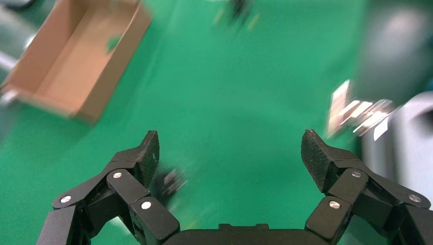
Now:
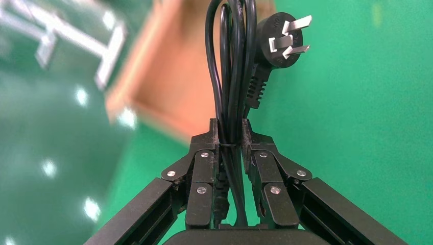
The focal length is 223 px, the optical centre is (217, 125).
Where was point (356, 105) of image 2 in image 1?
[197, 86]
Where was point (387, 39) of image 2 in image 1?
[218, 41]
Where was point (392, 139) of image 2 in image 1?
[220, 108]
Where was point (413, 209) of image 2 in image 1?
[231, 156]
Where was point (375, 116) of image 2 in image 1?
[209, 93]
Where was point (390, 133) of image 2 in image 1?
[218, 104]
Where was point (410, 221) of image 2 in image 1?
[229, 166]
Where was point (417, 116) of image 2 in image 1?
[234, 91]
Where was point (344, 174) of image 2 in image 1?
[187, 137]
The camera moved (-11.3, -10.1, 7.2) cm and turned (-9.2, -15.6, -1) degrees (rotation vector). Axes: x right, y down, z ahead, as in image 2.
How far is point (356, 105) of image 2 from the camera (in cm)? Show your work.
In image 1: (197, 86)
Lens distortion: small
Without the rotation = (197, 86) rotated by (9.2, 15.6, 1) degrees = (260, 47)
Shift in x = 260 − 356 = -96 px
Pixels from centre = 260 − 217 = 43 px
Depth = (focal length × move right − pixels from centre × move ahead) / shift = (223 × (-11.3) − 43 × 7.2) / (-96) = (-2519.9 − 309.6) / (-96) = -2829.5 / (-96) = 29.5 cm
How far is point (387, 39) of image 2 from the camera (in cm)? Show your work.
In image 1: (218, 41)
Lens distortion: small
Without the rotation = (218, 41) rotated by (9.2, 15.6, 1) degrees = (285, -7)
Shift in x = 285 − 387 = -102 px
Pixels from centre = 285 − 217 = 68 px
Depth = (focal length × move right − pixels from centre × move ahead) / shift = (223 × (-11.3) − 68 × 7.2) / (-102) = (-2519.9 − 489.6) / (-102) = -3009.5 / (-102) = 29.5 cm
